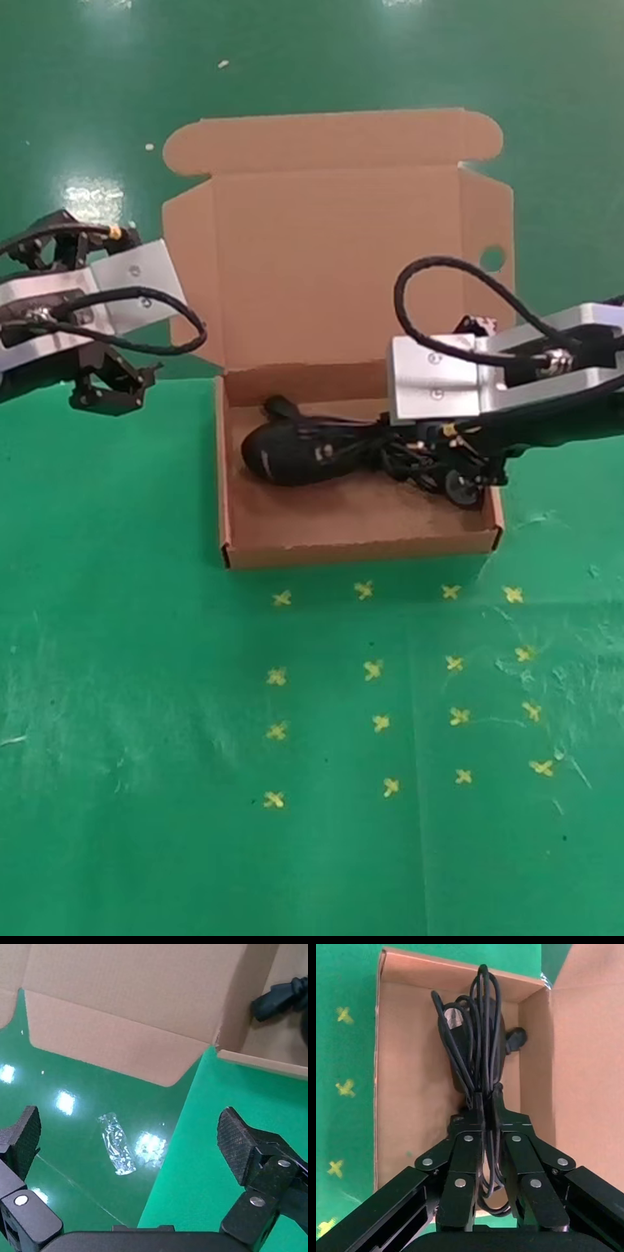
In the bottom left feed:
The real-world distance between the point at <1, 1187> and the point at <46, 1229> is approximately 2.5 cm.
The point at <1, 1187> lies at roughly 8.4 cm from the camera.
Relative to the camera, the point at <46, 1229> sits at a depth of 7.2 cm.
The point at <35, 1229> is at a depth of 7.2 cm.
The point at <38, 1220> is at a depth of 7.5 cm.
